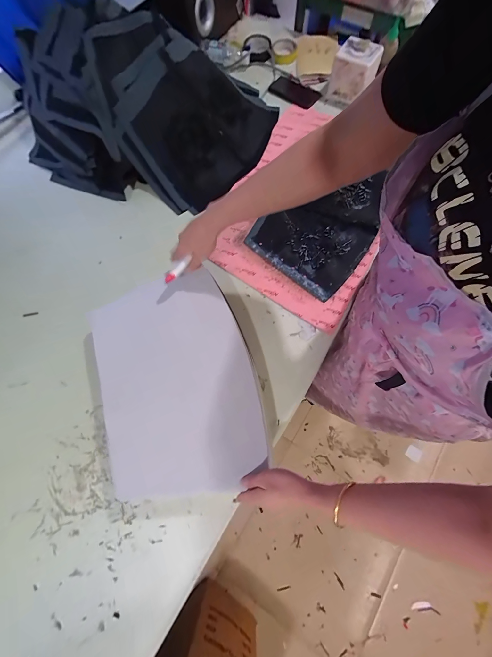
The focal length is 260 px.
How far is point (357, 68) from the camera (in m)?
0.751
